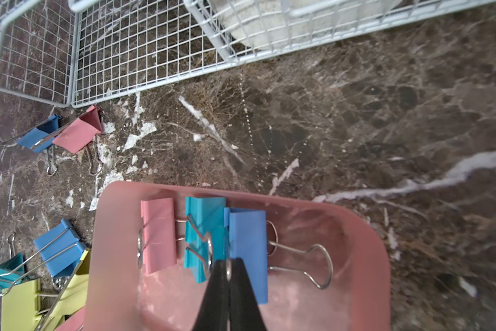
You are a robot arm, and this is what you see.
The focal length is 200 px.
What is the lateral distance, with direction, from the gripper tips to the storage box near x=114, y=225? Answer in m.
left by 0.093
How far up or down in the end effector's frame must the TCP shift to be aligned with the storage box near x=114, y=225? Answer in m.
down by 0.035
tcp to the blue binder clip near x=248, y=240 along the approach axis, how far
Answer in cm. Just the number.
2.8
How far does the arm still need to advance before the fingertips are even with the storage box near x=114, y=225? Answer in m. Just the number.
0.062
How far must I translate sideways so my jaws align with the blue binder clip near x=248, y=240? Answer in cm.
right by 1.4
